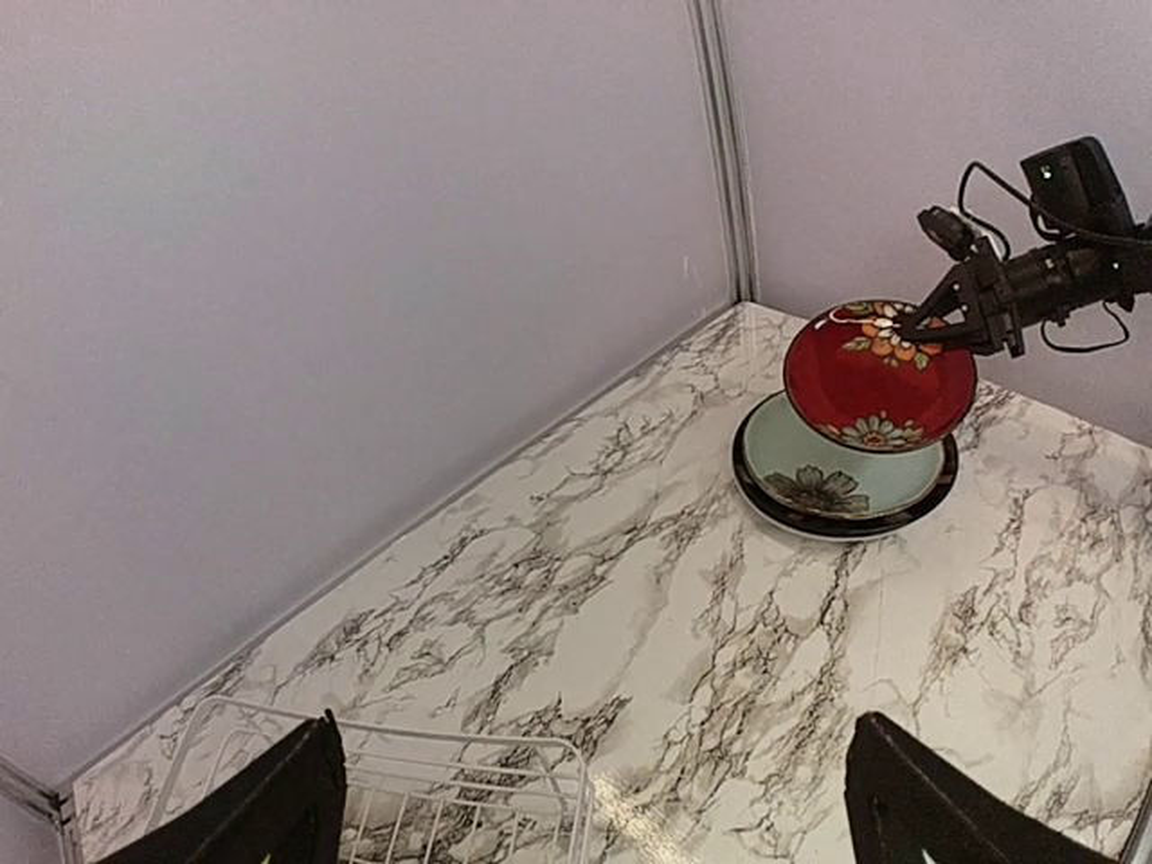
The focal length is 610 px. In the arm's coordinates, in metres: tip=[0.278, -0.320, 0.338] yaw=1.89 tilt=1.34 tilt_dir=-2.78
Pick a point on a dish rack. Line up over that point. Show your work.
Dish rack: at (434, 796)
Spot straight below the gripper: below the image
Offset right in the image ~ -0.189 m
Offset up in the image ~ 0.110 m
Image right, in the arm's axes = (cos(yaw), sin(yaw)) = (cos(1.89), sin(1.89)) = (-0.314, 0.949)
Image up, in the arm's axes = (-sin(yaw), cos(yaw)) = (-0.949, -0.314)
Move = offset right * image right + offset up * image up = -0.189 * (-0.314, 0.949) + 0.110 * (-0.949, -0.314) = (-0.045, -0.214) m
Goal = tip + move = (0.278, -0.320) + (-0.045, -0.214) = (0.233, -0.534) m
Distance to move = sqrt((-0.045)**2 + (-0.214)**2) = 0.219 m
Lined up before moving (within 0.02 m)? 0.219 >= 0.02, so no
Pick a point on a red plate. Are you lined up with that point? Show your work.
Red plate: at (873, 391)
Spot straight below the gripper: below the image
Offset right in the image ~ 0.197 m
Offset up in the image ~ 0.342 m
Image right, in the arm's axes = (cos(yaw), sin(yaw)) = (cos(1.89), sin(1.89)) = (-0.314, 0.949)
Image up, in the arm's axes = (-sin(yaw), cos(yaw)) = (-0.949, -0.314)
Move = offset right * image right + offset up * image up = 0.197 * (-0.314, 0.949) + 0.342 * (-0.949, -0.314) = (-0.386, 0.080) m
Goal = tip + move = (0.278, -0.320) + (-0.386, 0.080) = (-0.108, -0.240) m
Distance to move = sqrt((-0.386)**2 + 0.080**2) = 0.394 m
Lined up (within 0.02 m)? 0.394 >= 0.02, so no
